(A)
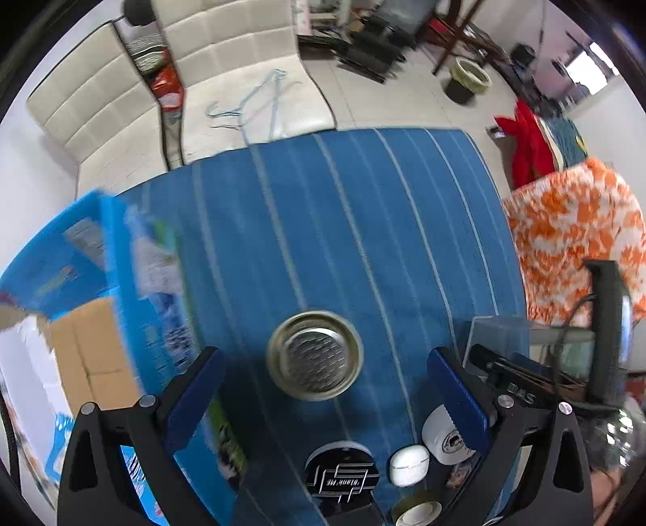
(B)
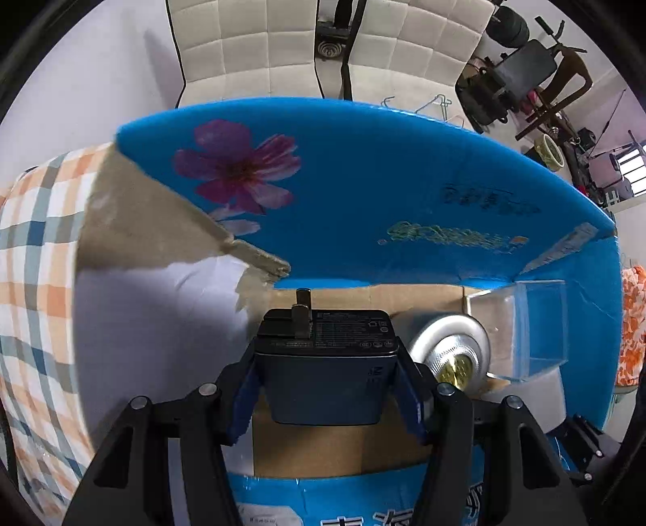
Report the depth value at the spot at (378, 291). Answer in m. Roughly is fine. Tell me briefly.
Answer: About 0.16 m from the camera.
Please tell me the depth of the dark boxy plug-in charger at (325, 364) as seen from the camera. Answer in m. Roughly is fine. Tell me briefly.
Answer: It's 0.09 m away.
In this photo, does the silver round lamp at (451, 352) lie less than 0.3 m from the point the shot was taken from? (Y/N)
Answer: Y
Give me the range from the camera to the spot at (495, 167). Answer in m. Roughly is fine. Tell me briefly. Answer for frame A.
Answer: It's roughly 1.07 m from the lens.
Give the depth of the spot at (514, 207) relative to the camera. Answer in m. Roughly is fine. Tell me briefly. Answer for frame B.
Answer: I'd estimate 0.09 m.
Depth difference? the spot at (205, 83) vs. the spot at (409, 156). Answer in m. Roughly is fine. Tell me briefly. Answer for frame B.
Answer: It's 0.49 m deeper.
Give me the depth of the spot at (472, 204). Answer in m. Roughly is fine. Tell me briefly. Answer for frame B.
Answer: Its depth is about 0.09 m.
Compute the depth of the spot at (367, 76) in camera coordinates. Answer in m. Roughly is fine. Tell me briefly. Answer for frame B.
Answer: About 0.60 m.
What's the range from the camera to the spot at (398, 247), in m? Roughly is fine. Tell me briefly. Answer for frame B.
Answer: Somewhere near 0.12 m.
